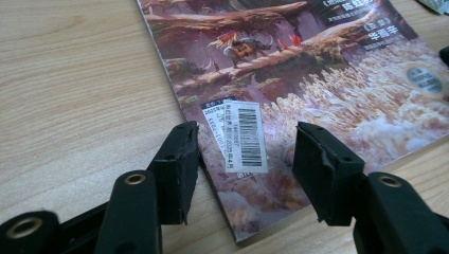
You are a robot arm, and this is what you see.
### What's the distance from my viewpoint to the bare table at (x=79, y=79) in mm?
Somewhere near 120mm.

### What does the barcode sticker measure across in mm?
I'd say 17mm.

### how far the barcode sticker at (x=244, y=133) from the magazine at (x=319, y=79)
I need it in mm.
About 66mm.

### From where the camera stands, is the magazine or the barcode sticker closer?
The barcode sticker is the nearer one.

